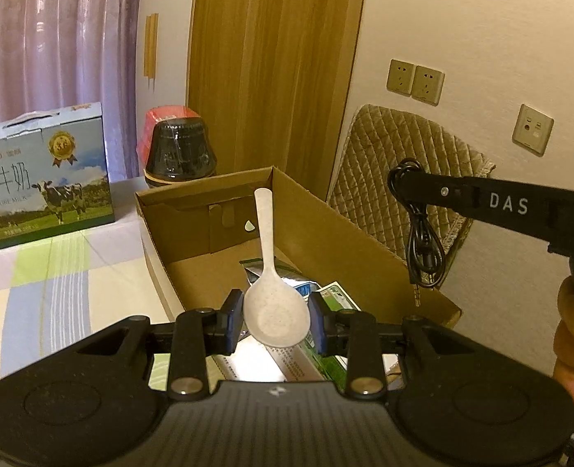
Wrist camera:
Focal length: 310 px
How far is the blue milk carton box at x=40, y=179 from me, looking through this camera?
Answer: about 368 mm
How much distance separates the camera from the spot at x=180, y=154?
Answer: about 454 mm
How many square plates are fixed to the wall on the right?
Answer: Three plates
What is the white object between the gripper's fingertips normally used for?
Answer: It is normally used for scooping, stirring or eating food.
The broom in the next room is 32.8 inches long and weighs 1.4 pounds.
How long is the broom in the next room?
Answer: The broom is 32.8 inches long.
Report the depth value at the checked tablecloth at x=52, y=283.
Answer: about 356 mm
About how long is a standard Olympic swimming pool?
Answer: A standard Olympic swimming pool is 50 metres long.
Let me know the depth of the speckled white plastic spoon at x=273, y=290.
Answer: about 161 mm
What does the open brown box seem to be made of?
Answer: Cardboard
